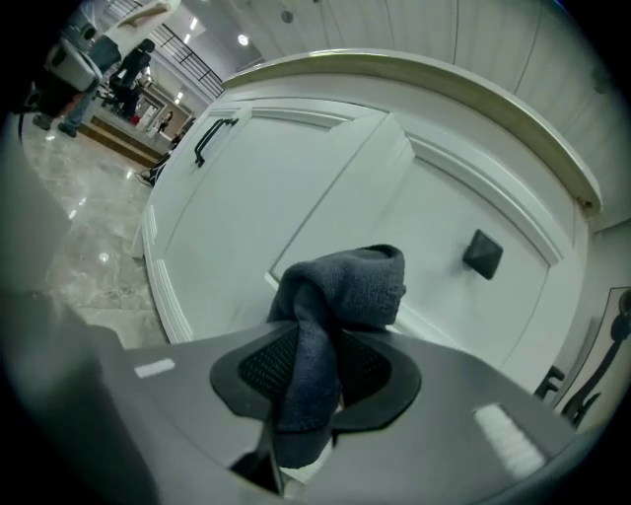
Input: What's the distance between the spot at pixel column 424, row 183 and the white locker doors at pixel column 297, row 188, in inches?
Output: 4.5 in.
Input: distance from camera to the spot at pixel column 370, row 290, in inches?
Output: 3.4 in.
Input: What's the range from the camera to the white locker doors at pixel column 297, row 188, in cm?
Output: 13.9 cm.
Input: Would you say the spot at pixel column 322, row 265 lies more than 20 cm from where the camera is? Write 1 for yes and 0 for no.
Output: 0
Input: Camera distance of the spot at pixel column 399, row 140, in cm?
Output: 11.2 cm.
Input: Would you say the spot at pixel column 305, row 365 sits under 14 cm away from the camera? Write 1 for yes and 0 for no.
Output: 1
